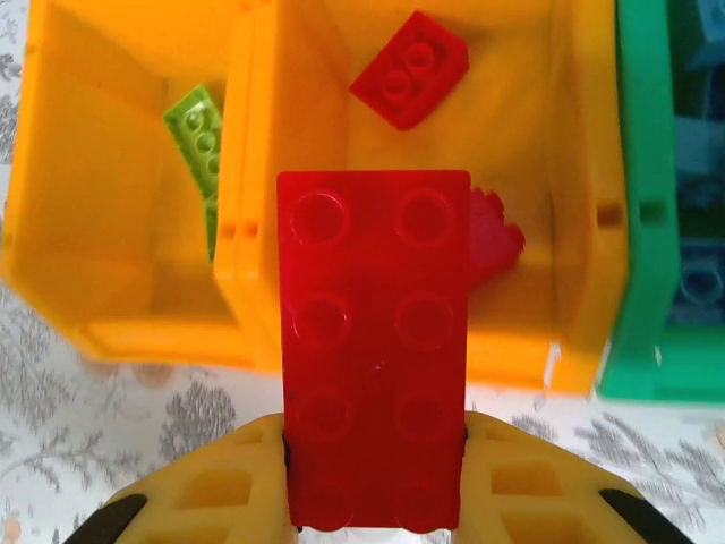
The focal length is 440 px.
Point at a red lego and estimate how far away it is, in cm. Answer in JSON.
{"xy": [376, 244], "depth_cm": 7.3}
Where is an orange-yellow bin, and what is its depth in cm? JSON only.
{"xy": [529, 121], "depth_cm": 20.4}
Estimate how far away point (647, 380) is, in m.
0.14
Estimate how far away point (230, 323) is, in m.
0.20
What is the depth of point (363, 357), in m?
0.08
